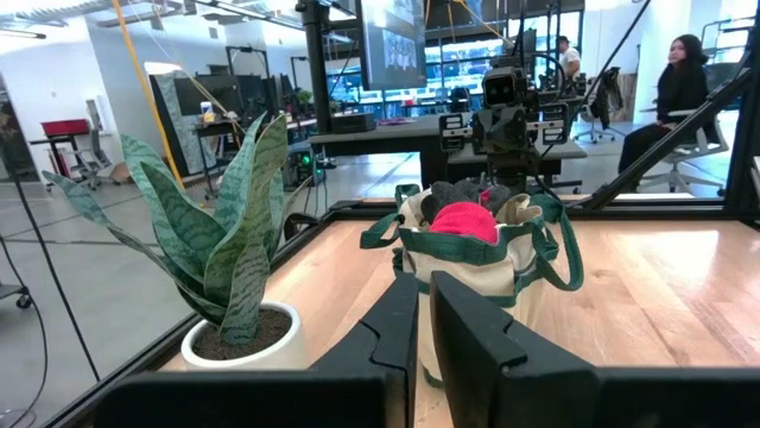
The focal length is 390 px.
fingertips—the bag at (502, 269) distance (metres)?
roughly 0.187 metres
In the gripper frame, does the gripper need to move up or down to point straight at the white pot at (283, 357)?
down
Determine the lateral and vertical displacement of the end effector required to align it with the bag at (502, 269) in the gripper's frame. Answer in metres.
0.076 metres right, then 0.075 metres down
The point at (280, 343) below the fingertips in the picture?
yes
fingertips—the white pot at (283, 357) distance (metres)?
roughly 0.223 metres
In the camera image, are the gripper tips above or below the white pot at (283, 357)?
above
